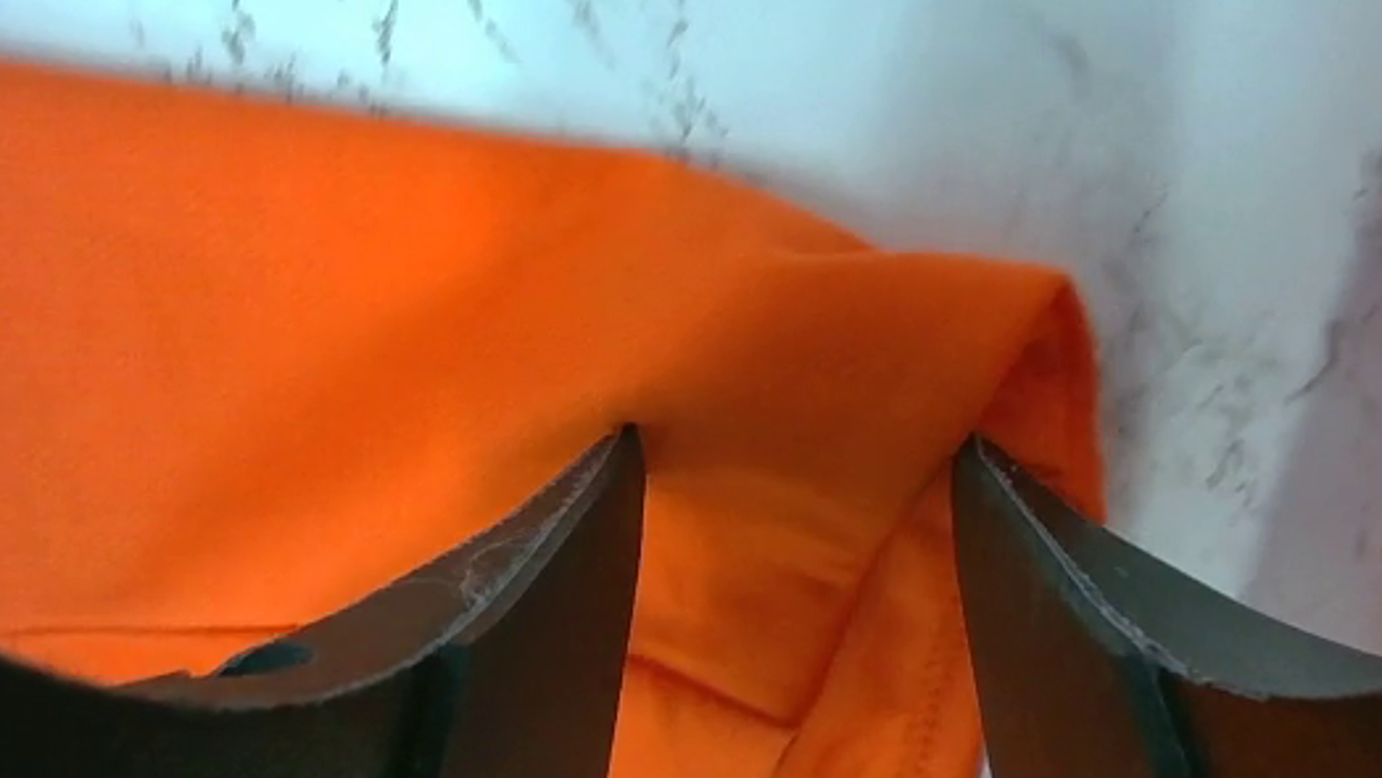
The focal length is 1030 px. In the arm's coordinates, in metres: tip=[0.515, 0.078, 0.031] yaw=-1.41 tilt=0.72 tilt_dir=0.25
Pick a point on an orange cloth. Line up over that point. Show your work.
Orange cloth: pixel (288, 349)
Where the gripper would land: (796, 456)
Gap right in the image ≈ -0.084 m
Gap up in the image ≈ 0.013 m
Image right, in the arm's axes = (cos(yaw), sin(yaw)) = (cos(-1.41), sin(-1.41)) = (0.160, -0.987)
Image up, in the arm's axes = (-sin(yaw), cos(yaw)) = (0.987, 0.160)
Move = gap right · image right + gap up · image up = -0.084 · (0.160, -0.987) + 0.013 · (0.987, 0.160) = (-0.001, 0.085) m
Target = tip + move = (0.515, 0.078) + (-0.001, 0.085) = (0.514, 0.163) m
Length of the move = √((-0.001)² + 0.085²) = 0.085 m
Lined up before the move (within 0.02 m)? 0.085 ≥ 0.02, so no
